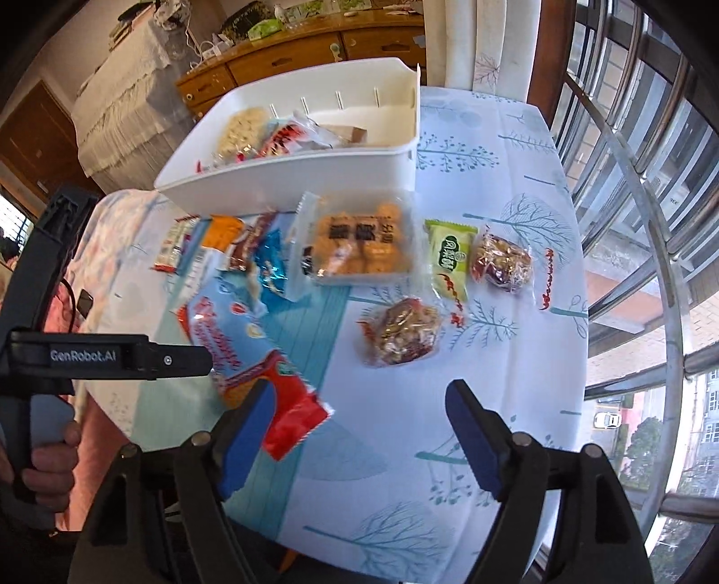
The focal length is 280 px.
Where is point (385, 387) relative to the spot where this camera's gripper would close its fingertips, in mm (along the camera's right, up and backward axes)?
(19, -25, -81)

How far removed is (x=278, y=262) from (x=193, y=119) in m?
1.415

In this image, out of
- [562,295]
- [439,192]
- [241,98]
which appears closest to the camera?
[562,295]

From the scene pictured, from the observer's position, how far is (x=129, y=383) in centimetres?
25.5

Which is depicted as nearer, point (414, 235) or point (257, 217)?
point (414, 235)

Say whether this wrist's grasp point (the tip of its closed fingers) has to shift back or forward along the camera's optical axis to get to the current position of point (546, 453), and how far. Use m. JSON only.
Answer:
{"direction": "back", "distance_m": 0.068}

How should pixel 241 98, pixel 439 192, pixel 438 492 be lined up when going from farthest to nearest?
1. pixel 241 98
2. pixel 439 192
3. pixel 438 492

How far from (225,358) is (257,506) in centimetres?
13.8

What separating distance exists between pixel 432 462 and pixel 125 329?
1.367 ft

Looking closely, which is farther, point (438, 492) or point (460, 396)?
point (438, 492)

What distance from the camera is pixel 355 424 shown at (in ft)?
0.668

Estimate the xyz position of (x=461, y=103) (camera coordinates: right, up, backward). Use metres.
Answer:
(0.161, 0.328, -0.325)

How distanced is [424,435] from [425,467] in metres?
0.026

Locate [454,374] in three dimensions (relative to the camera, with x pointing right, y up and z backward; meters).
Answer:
(0.074, -0.052, -0.204)

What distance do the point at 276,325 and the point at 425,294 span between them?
0.447 ft

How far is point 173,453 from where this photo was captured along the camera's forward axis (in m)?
0.063

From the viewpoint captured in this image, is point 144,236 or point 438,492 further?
point 144,236

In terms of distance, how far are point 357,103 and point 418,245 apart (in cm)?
30.5

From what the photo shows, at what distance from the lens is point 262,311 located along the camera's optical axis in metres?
0.248

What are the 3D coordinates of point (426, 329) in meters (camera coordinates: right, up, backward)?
(0.045, -0.014, -0.185)

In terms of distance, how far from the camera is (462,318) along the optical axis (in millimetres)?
218

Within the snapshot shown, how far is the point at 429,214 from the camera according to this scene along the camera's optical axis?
25.8 cm

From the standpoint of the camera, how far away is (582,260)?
0.693ft

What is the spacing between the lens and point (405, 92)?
310 millimetres

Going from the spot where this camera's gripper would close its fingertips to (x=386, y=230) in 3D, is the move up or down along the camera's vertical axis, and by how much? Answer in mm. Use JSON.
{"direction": "up", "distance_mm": 101}

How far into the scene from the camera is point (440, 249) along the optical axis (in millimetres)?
224

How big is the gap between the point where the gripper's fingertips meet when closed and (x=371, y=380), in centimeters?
8.7
